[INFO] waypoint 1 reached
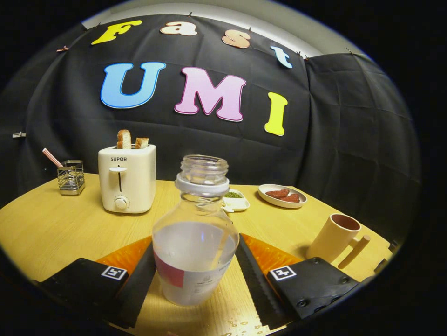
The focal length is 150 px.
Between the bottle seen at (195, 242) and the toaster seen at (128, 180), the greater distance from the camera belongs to the toaster.
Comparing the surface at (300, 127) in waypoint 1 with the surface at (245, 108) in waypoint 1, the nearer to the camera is the surface at (245, 108) in waypoint 1.
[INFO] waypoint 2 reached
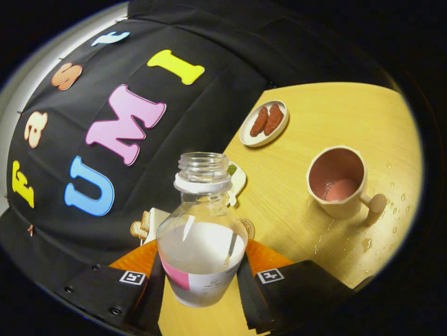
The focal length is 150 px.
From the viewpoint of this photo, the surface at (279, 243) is 228 mm away.
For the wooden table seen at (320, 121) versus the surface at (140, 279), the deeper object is the wooden table seen at (320, 121).
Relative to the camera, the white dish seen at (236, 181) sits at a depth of 452 mm.
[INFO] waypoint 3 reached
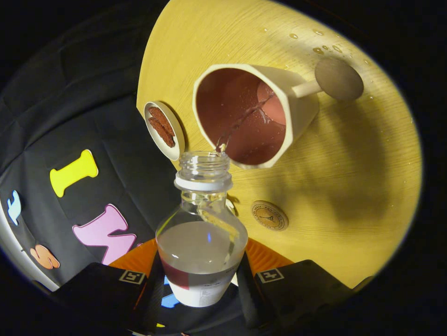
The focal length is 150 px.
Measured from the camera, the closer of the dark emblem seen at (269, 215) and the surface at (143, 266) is the surface at (143, 266).
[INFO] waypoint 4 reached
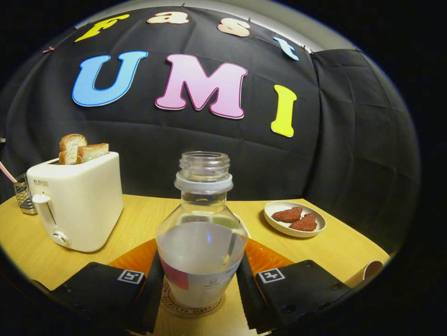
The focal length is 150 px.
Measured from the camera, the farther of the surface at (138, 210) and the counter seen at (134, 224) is the surface at (138, 210).
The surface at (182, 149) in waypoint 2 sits 657 mm from the camera.
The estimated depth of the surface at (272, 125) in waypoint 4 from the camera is 641 mm.
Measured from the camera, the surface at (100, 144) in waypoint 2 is 514 mm away.
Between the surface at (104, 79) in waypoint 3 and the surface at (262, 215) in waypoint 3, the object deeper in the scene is the surface at (104, 79) in waypoint 3.
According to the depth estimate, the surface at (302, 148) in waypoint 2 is 333 mm from the camera.
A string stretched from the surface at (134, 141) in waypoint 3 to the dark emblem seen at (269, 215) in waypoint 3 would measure 657 mm.
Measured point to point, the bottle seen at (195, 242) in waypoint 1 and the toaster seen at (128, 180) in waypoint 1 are 242 mm apart.
